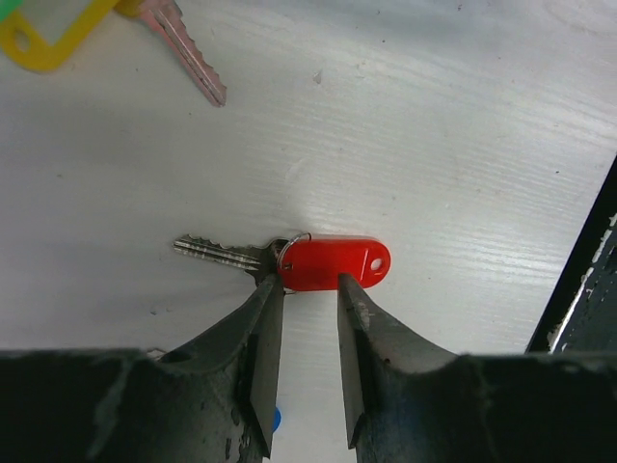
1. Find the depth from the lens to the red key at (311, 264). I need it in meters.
0.148 meters
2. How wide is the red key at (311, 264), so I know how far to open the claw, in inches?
0.8 inches
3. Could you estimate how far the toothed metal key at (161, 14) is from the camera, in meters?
0.113 meters
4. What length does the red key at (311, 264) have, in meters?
0.047 meters
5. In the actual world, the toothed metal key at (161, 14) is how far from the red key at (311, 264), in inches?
3.8 inches
